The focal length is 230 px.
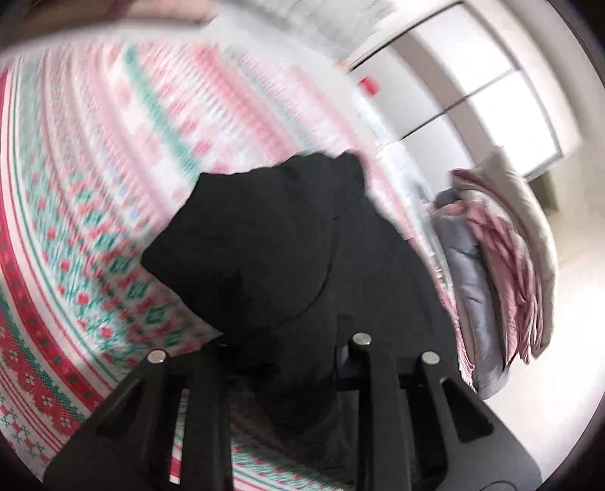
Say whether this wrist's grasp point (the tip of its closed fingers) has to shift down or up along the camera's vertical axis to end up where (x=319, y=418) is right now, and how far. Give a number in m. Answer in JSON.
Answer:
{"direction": "down", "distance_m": 0.043}

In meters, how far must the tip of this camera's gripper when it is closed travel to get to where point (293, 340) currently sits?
0.044

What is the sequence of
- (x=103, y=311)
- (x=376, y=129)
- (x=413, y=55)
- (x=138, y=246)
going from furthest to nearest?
1. (x=413, y=55)
2. (x=376, y=129)
3. (x=138, y=246)
4. (x=103, y=311)

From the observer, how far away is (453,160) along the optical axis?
1519mm

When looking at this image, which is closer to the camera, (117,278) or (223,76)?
(117,278)

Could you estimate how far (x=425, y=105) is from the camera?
56.53 inches

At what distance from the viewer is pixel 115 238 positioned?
104 millimetres

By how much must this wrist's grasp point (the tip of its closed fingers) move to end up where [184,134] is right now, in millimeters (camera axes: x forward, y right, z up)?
(34, -88, 121)

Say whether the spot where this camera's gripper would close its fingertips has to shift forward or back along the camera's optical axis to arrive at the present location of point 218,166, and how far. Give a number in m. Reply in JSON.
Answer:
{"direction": "forward", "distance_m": 0.047}

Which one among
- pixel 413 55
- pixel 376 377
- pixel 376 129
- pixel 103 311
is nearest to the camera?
pixel 376 377

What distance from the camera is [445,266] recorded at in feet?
1.905

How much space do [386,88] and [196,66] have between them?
187.1 cm

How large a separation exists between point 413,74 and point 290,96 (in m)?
1.775

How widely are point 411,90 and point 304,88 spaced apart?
1649 mm

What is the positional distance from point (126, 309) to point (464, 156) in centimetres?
216.7

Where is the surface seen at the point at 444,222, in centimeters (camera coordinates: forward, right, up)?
(58.8, 45.8, 4.8)

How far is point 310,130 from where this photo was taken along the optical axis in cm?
32.5

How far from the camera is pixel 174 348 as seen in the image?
0.104 metres

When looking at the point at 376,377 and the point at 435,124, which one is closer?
the point at 376,377

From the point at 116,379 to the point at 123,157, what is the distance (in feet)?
0.444

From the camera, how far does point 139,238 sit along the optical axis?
115 millimetres

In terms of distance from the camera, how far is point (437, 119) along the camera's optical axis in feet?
4.745

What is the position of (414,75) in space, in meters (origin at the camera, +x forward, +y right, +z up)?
(1.337, 0.992, 1.309)

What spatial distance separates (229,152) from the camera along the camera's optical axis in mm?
192

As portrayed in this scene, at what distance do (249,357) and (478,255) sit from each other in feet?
2.537

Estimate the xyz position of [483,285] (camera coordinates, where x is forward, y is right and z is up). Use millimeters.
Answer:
(555, 622, -153)

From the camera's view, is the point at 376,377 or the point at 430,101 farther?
the point at 430,101
